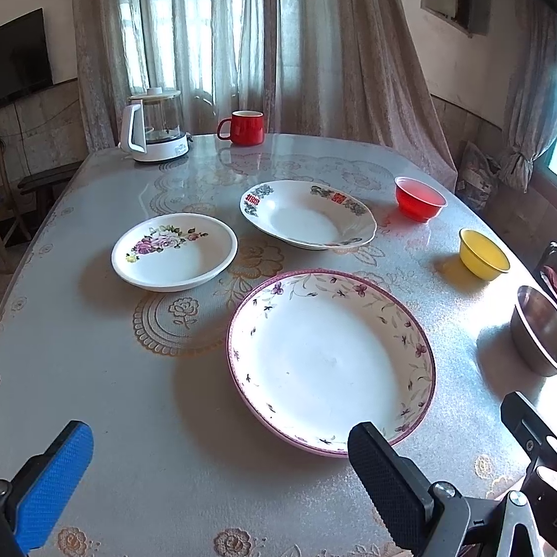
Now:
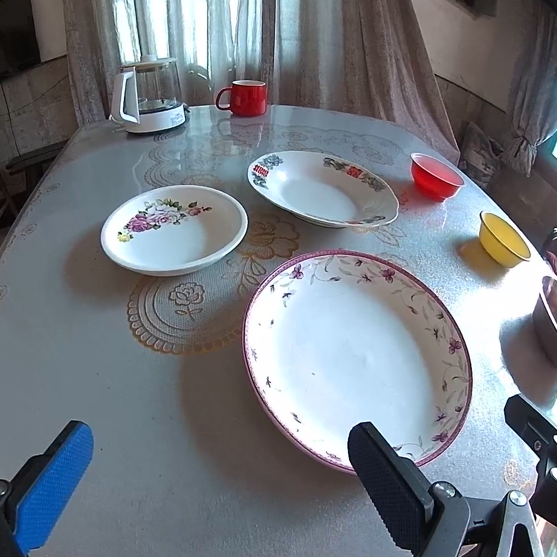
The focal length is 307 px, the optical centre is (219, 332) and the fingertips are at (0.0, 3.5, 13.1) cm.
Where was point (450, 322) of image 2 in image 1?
[417, 330]
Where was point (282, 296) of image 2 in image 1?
[263, 309]
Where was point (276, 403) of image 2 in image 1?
[254, 396]
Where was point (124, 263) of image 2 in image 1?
[131, 280]
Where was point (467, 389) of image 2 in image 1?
[430, 387]
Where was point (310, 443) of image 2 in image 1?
[282, 429]
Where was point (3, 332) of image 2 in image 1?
[23, 337]
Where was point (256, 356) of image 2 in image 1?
[238, 357]
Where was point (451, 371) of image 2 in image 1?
[417, 372]
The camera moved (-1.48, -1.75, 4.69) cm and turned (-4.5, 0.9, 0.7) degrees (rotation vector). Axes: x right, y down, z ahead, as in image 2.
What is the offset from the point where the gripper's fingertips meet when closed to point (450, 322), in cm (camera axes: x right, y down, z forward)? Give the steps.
In image 1: (417, 330)
Lens distortion: too large to triangulate
Estimated depth ≈ 22.8 cm
Right of the camera ≈ 21.7 cm
Down from the camera ≈ -1.0 cm
From the fingertips = (right, down, depth) - fingertips = (21.7, -1.0, 22.8) - (0.0, 3.5, 13.1) = (21.7, -4.5, 9.7) cm
Between the fingers? no
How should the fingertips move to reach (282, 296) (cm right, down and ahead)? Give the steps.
In image 1: (263, 309)
Lens distortion: small
Without the rotation = (263, 309) rotated by (4.5, -0.9, -0.7) degrees = (258, 284)
Parallax in x = 258 - 282 = -24 px
Pixels from centre = 258 - 219 = 39 px
Depth = (focal length · move right - pixels from centre · move ahead) / parallax = (307 · (-1.48) - 39 · 4.69) / (-24) = (-454.36 - 182.91) / (-24) = -637.27 / (-24) = 26.6 cm
Right of the camera = (x - centre x) · depth / focal length = (282 - 219) · 26.6 / 307 = 5.5 cm
Down from the camera = (y - centre y) · depth / focal length = (296 - 332) · 26.6 / 307 = -3.1 cm
From the fingertips = (right, down, depth) - fingertips = (5.5, -3.1, 26.6) - (0.0, 3.5, 13.1) = (5.5, -6.6, 13.5) cm
Between the fingers? no
